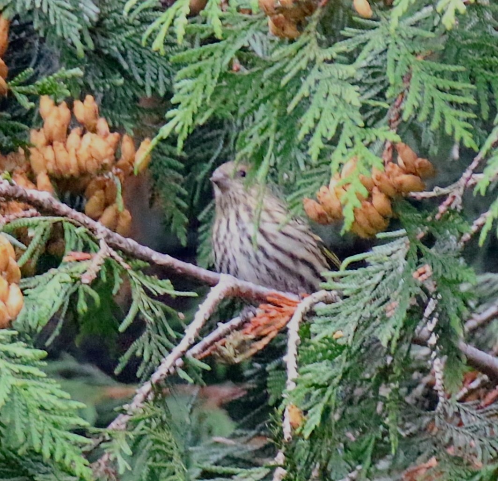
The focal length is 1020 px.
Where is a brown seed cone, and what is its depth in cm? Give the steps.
Position in the image: (84, 153)
Opposite edges: (82, 172), (86, 132)
Size in pixels = sqrt((86 - 82)**2 + (172 - 132)**2) = 40 px
Actual size ~ 2.0 cm
Distance = focal length * actual size / size in pixels = 1020 * 2.0 / 40 = 51.0 cm
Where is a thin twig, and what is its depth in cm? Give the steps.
Position in the image: (179, 353)
Opposite edges: (94, 468), (238, 281)
Size in pixels = sqrt((238 - 94)**2 + (468 - 281)**2) = 236 px
Actual size ~ 9.9 cm
Distance = focal length * actual size / size in pixels = 1020 * 9.9 / 236 = 42.8 cm
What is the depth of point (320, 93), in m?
0.390
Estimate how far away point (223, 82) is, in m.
0.406
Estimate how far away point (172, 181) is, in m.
0.562
